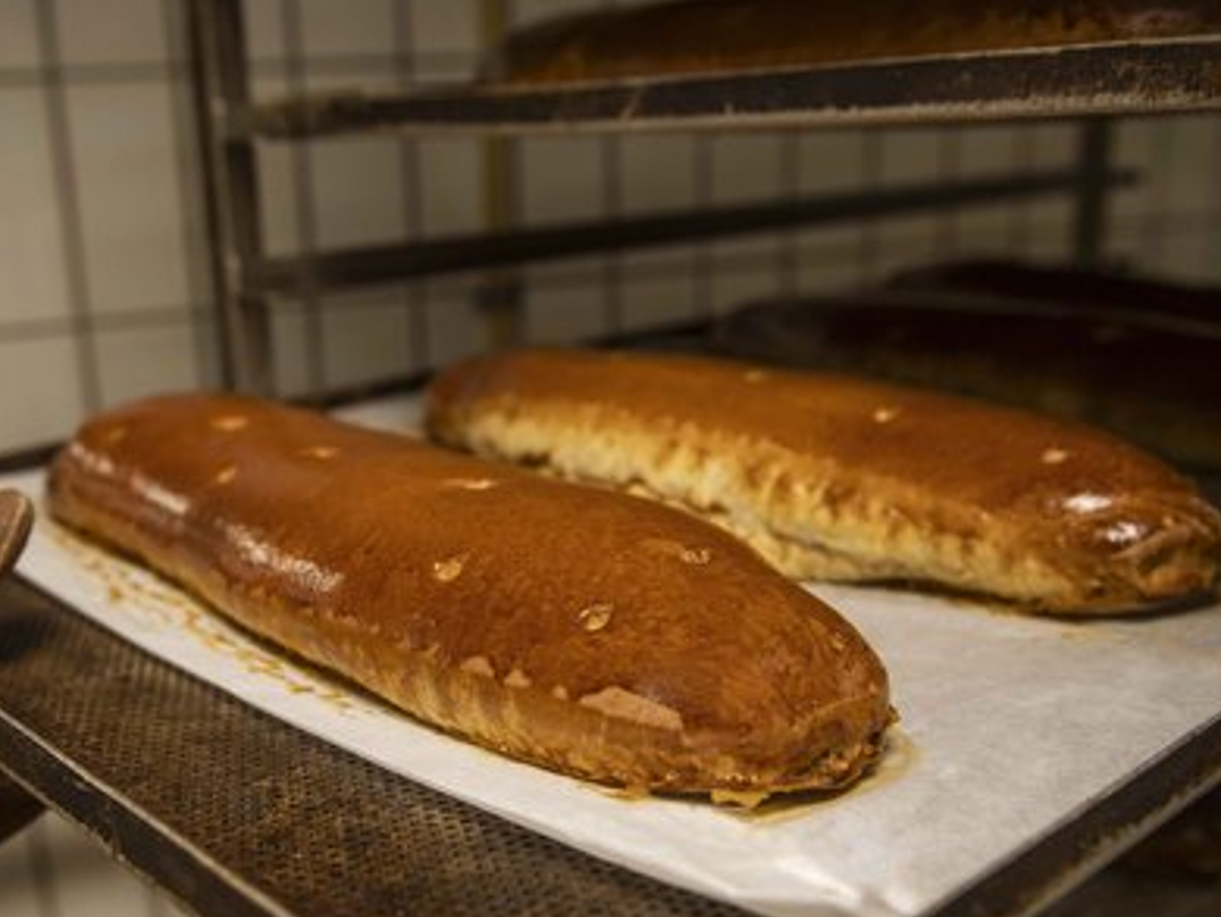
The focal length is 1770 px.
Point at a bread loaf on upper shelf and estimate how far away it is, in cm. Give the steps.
Location: (489, 596)
Edges: (64, 452), (878, 733)
Size in the image = √((878 - 64)² + (733 - 452)²) = 861 px
Physical size ≈ 36.2 cm
Depth = focal length × physical size / size in the image = 1770 × 36.2 / 861 = 74.4 cm
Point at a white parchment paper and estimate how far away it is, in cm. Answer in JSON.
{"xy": [947, 686], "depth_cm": 75.5}
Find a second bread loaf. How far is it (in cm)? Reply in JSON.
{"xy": [853, 477], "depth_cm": 87.9}
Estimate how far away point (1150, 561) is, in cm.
80.0
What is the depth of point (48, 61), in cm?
123.3
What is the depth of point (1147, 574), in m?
0.800
